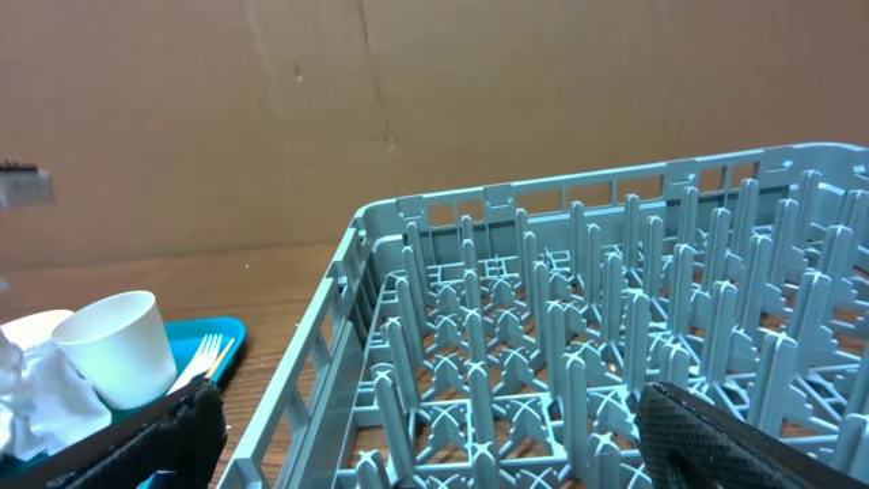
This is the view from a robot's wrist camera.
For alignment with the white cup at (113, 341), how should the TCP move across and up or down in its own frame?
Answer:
left by 25.0 centimetres; down by 14.2 centimetres
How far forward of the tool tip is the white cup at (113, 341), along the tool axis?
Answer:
20.6 centimetres
